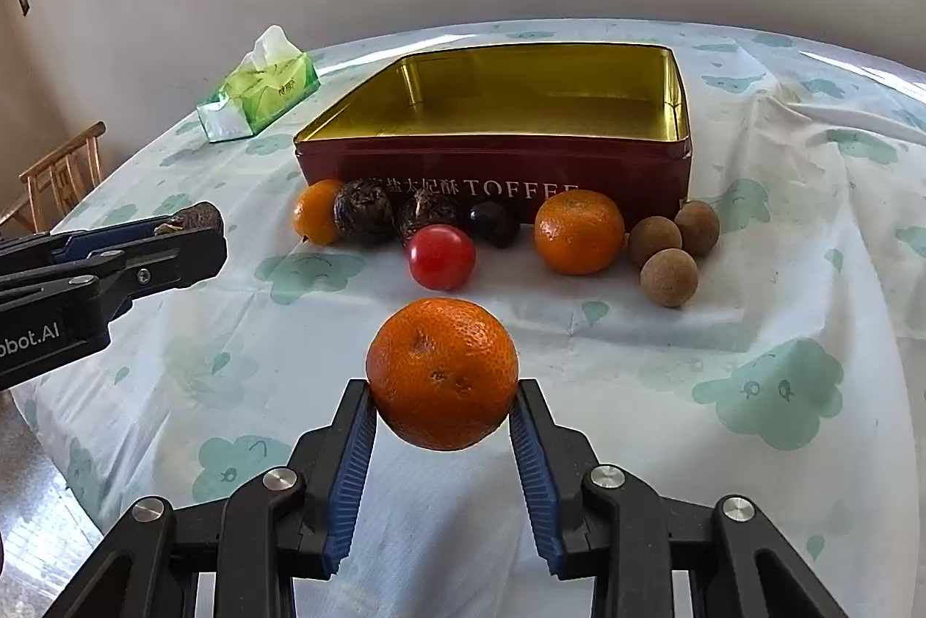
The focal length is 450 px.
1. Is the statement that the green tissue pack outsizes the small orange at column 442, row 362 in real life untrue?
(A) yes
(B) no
B
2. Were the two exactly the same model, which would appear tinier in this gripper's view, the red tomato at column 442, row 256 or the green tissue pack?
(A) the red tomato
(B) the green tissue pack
B
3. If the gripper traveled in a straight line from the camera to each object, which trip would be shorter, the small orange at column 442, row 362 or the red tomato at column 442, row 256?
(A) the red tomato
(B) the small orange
B
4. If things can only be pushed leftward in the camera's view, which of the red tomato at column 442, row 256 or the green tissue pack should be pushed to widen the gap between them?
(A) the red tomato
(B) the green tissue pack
B
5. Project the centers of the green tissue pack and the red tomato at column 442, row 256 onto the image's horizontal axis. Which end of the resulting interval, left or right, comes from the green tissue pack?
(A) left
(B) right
A
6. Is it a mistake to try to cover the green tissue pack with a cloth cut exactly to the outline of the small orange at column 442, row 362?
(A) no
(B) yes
B
